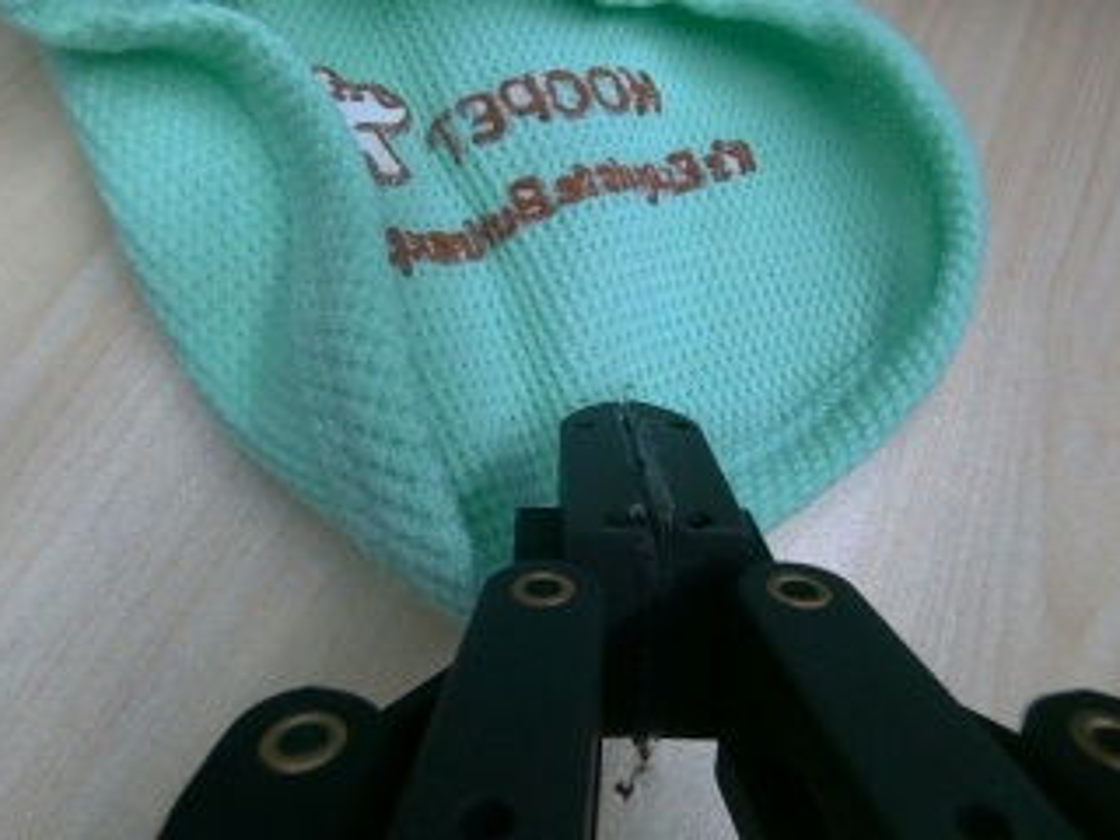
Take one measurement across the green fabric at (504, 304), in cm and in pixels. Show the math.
Real span: about 13.2 cm
Opposite edges: (152, 304), (971, 304)
Span in pixels = 971 - 152 = 819 px
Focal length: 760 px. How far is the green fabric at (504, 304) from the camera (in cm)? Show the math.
Distance = focal length * real span / span in pixels = 760 * 13.2 / 819 = 12.2 cm
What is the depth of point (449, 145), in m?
0.11
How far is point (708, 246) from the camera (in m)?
0.12
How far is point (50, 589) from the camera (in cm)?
9.9
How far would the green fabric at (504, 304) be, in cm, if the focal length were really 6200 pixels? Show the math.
Distance = focal length * real span / span in pixels = 6200 * 13.2 / 819 = 99.9 cm
